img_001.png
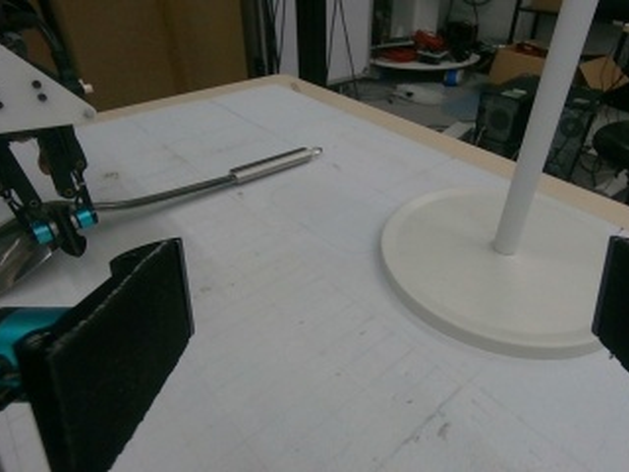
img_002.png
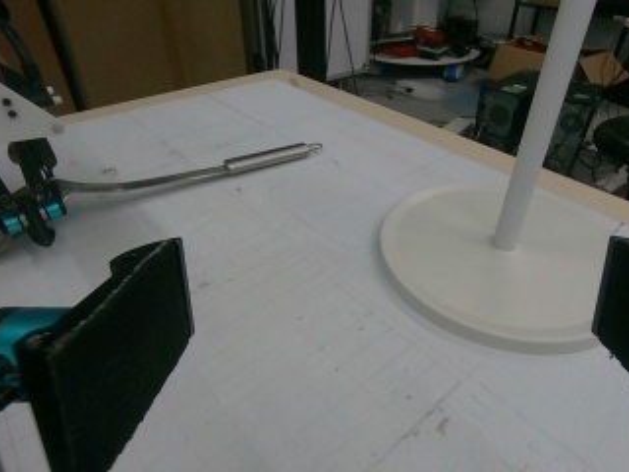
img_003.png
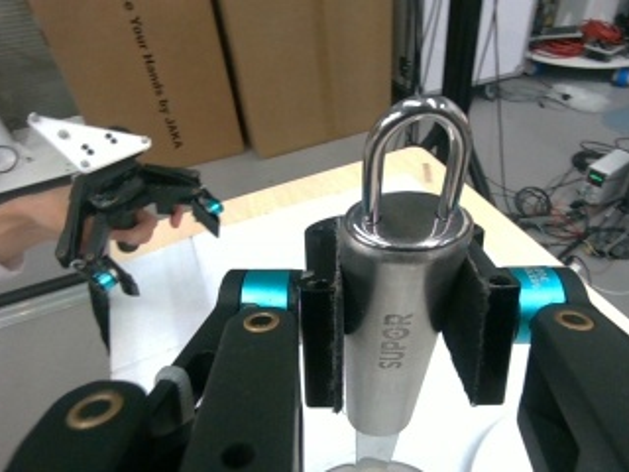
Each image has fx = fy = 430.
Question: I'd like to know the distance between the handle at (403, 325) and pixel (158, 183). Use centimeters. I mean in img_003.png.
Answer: ~37.9cm

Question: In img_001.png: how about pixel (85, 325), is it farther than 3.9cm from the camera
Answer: yes

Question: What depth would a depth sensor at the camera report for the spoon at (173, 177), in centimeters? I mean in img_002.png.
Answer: ~45.5cm

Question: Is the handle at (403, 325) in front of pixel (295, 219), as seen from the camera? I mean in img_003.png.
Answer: yes

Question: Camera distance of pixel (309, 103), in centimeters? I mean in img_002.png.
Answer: ~66.6cm

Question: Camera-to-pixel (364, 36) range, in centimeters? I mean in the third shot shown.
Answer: ~197.3cm

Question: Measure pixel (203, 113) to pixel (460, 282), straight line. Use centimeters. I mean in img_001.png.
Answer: ~48.7cm

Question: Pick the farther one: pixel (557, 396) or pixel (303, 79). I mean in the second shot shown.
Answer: pixel (303, 79)

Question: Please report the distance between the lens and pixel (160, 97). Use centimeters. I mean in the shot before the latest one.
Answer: ~71.1cm

